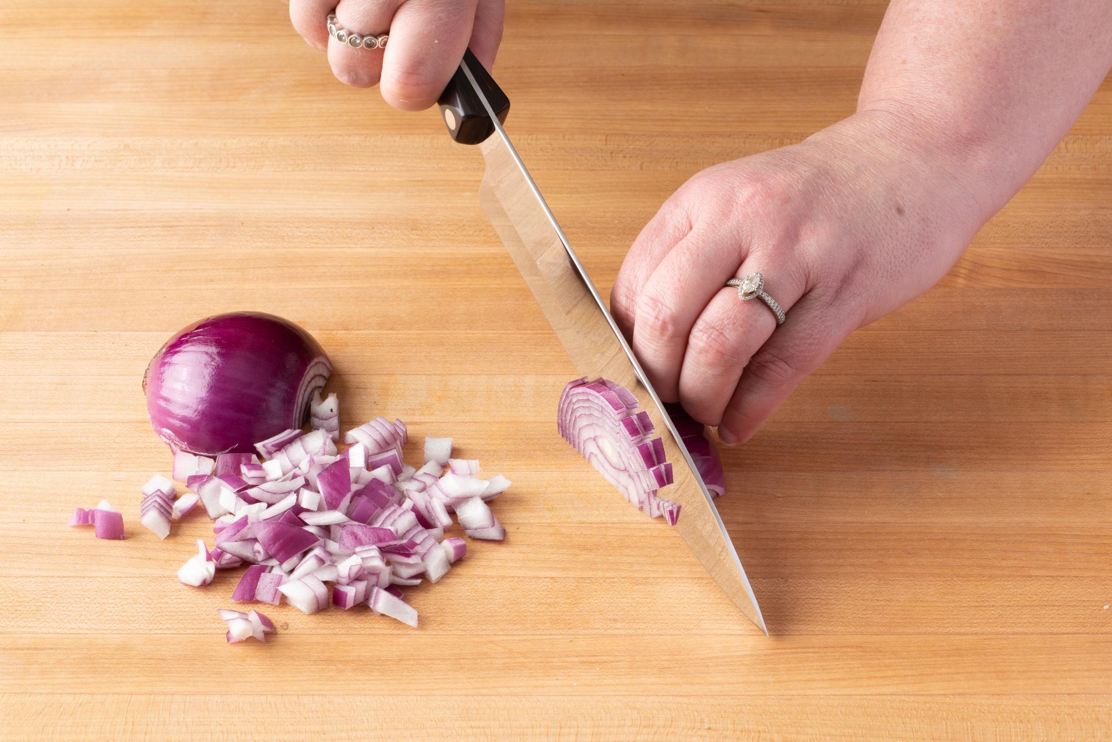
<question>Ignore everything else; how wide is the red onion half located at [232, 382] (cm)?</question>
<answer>7.3 centimetres</answer>
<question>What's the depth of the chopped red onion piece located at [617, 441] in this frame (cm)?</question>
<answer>55.5 centimetres</answer>
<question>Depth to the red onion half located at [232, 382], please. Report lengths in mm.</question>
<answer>577 millimetres</answer>
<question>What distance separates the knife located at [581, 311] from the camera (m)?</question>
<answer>0.567 metres</answer>
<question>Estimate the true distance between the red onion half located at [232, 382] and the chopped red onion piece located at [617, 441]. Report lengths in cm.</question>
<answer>15.3 centimetres</answer>
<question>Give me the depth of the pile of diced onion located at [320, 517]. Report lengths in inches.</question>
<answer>21.9 inches</answer>
